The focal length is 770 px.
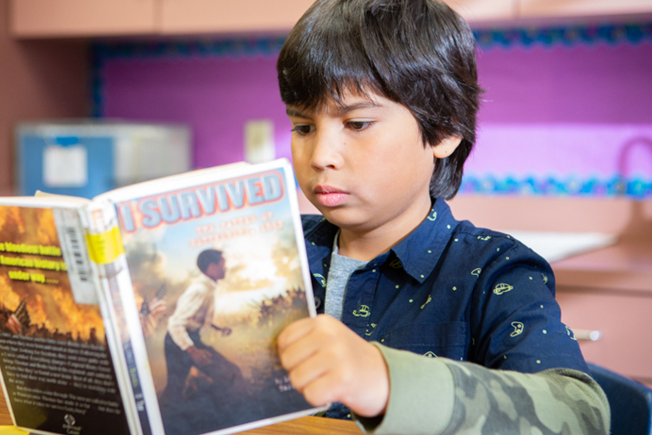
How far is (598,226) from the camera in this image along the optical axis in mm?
2121

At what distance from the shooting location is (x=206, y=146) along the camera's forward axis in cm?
259

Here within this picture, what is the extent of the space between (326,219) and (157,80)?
5.89ft

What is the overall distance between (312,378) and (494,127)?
181 centimetres

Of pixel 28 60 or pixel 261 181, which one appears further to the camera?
pixel 28 60

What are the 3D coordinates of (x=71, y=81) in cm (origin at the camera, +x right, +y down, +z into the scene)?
(-89, -47, 265)

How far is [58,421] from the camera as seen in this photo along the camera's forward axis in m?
0.64

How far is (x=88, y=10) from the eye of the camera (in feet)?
7.50

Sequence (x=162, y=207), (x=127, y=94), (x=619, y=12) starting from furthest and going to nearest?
(x=127, y=94) → (x=619, y=12) → (x=162, y=207)

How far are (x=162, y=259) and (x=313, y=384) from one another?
5.8 inches

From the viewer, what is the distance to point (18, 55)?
2429mm

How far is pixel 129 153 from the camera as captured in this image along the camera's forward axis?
7.56 ft

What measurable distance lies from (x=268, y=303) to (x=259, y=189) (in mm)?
90

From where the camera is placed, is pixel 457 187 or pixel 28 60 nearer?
pixel 457 187

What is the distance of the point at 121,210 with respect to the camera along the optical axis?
562 mm

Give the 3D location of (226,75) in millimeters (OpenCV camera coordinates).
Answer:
(-331, -474, 2547)

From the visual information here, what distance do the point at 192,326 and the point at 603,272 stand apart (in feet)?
4.46

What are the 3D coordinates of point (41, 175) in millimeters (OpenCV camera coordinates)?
(-876, -129, 2340)

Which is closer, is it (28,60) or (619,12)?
(619,12)

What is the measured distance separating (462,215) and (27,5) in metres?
1.48

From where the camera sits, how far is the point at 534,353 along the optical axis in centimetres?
72

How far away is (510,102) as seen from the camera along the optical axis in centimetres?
225

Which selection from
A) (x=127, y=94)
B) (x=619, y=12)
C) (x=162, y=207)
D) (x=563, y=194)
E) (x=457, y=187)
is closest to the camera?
(x=162, y=207)
